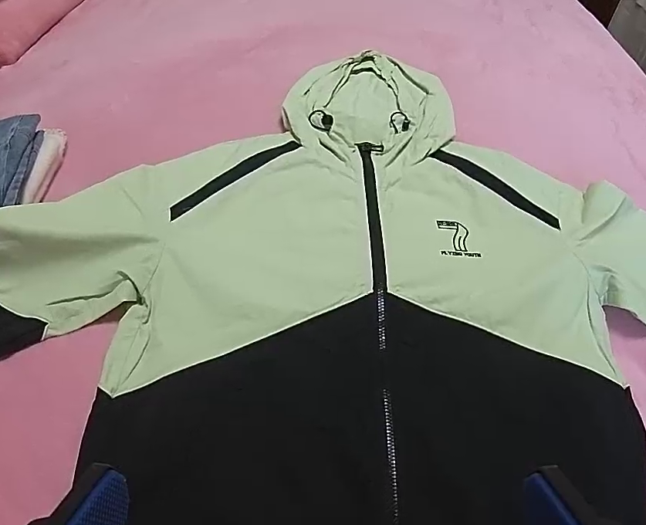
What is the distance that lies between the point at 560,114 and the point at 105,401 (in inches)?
44.59

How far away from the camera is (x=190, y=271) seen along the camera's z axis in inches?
25.61

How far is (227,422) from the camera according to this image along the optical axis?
51.3cm

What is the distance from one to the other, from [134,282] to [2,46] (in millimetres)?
1235

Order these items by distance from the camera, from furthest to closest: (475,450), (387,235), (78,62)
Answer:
1. (78,62)
2. (387,235)
3. (475,450)

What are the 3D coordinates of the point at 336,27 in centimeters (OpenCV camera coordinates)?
(3.3, -67.7, 124.2)

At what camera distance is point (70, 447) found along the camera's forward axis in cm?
49.1

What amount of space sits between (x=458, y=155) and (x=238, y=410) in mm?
598

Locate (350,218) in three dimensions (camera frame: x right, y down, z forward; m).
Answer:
(0.042, -0.067, 0.724)

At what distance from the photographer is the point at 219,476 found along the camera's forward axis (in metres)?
0.472

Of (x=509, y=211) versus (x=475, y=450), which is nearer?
(x=475, y=450)

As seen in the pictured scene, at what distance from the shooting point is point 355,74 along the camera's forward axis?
0.992 metres

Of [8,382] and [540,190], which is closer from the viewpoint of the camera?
[8,382]

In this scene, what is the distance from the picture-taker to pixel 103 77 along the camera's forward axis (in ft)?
3.512

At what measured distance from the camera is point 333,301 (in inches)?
24.73

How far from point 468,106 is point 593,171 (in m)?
0.312

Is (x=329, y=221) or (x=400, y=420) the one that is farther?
(x=329, y=221)

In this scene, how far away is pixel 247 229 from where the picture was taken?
2.312ft

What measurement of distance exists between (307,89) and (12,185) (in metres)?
0.609

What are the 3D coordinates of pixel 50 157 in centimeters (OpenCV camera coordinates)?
(-52.9, -22.5, 80.9)

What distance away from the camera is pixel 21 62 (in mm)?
1214

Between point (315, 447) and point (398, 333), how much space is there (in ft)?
0.607

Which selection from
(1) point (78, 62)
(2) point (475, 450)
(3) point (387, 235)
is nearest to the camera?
(2) point (475, 450)
